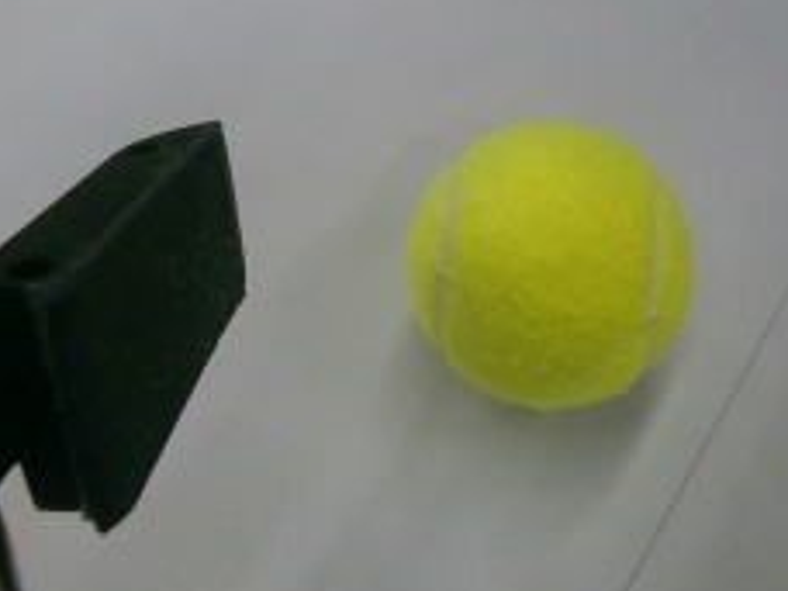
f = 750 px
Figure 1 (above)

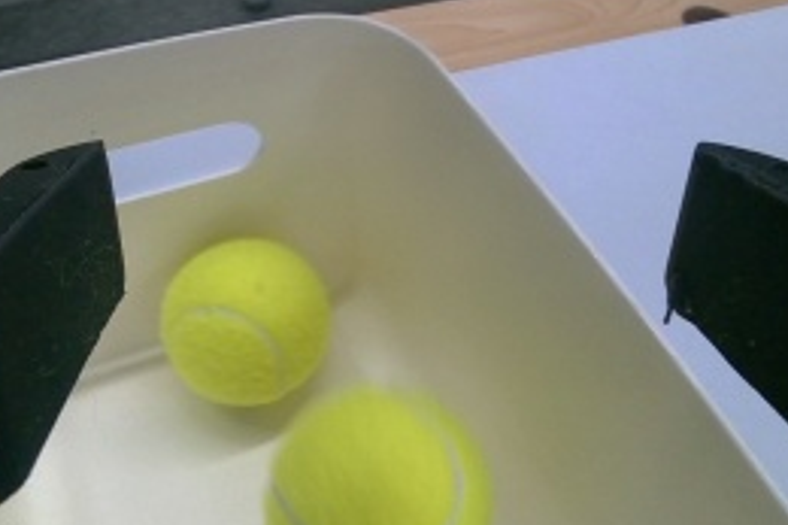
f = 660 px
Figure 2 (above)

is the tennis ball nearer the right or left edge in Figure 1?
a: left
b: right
b

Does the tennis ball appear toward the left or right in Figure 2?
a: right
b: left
b

